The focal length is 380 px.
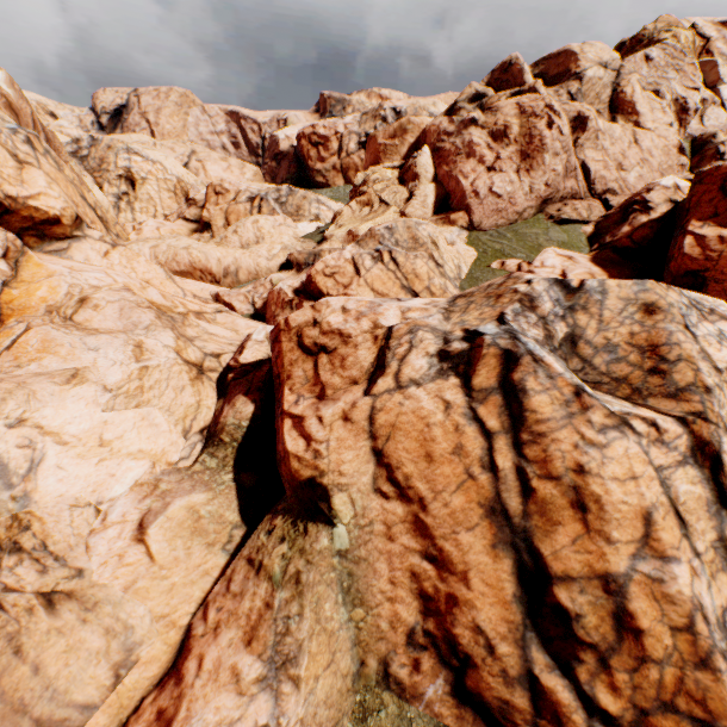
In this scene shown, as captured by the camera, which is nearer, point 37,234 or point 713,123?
point 37,234

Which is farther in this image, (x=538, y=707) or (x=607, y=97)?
(x=607, y=97)

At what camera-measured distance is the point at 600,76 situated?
19921 millimetres

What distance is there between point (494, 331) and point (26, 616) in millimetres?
9557

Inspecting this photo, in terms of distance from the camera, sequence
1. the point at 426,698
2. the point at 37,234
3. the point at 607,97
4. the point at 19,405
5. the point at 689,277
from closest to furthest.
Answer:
1. the point at 426,698
2. the point at 19,405
3. the point at 689,277
4. the point at 37,234
5. the point at 607,97

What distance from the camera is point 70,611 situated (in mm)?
6647

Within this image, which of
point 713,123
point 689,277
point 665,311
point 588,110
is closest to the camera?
point 665,311

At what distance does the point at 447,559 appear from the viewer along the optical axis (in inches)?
273

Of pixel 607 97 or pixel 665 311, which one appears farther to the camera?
pixel 607 97

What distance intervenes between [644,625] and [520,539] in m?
1.96

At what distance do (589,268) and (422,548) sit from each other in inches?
525

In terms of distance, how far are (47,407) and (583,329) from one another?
39.3ft

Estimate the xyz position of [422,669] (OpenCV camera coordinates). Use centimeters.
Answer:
(105, 542, 688)

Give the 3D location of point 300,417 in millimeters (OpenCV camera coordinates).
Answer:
(-1407, 1205, 8567)

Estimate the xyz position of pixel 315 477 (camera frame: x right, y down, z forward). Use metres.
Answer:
(-0.98, 2.29, 7.75)

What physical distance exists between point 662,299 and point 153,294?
48.9ft

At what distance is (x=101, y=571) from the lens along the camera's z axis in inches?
298

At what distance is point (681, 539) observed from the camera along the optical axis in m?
6.09

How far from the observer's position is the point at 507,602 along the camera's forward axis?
6522 millimetres

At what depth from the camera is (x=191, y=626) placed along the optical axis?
735 centimetres

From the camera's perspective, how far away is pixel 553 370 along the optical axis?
6957 mm

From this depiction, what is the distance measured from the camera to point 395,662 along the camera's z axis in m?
7.00

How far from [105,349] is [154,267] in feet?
24.8
